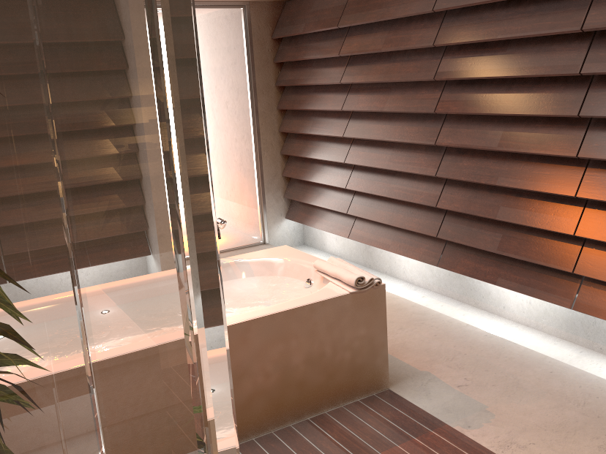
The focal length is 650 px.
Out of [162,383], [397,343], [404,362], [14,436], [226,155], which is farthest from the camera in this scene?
[226,155]

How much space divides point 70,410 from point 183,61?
179mm

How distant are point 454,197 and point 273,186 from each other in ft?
6.90

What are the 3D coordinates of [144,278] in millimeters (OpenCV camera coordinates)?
(-79, 26, 326)

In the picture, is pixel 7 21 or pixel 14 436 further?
pixel 14 436

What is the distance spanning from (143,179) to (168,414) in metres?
0.13

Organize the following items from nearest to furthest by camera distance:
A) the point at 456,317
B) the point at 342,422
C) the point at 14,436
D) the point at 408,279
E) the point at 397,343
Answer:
1. the point at 14,436
2. the point at 342,422
3. the point at 397,343
4. the point at 456,317
5. the point at 408,279

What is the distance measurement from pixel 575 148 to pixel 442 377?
124cm

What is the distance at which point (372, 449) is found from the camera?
246 cm

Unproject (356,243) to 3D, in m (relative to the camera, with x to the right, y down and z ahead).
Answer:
(0.42, 0.13, 5.09)

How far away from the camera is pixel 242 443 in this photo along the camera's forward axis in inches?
101

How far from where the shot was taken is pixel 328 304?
8.81 feet

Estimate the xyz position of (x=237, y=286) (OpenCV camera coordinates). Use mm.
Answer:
(-322, 291, 3196)

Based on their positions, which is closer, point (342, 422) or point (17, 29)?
point (17, 29)

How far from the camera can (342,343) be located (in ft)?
9.04

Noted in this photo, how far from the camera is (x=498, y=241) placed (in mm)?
3568

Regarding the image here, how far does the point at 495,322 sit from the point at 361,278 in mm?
1396

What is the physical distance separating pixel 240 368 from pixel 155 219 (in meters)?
2.27

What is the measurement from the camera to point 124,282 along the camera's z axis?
320 mm

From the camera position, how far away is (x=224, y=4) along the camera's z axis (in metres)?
5.09

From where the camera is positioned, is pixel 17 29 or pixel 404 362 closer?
pixel 17 29

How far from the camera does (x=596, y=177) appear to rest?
118 inches

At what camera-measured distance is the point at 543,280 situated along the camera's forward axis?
3.37 metres
